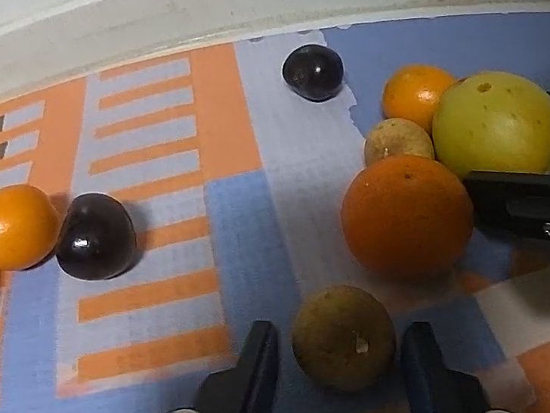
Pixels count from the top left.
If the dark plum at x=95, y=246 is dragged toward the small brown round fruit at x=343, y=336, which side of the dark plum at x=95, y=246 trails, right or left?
left
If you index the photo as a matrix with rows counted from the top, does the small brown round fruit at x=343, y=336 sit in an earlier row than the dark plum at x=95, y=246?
no
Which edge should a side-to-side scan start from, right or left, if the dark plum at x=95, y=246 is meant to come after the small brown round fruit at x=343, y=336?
right
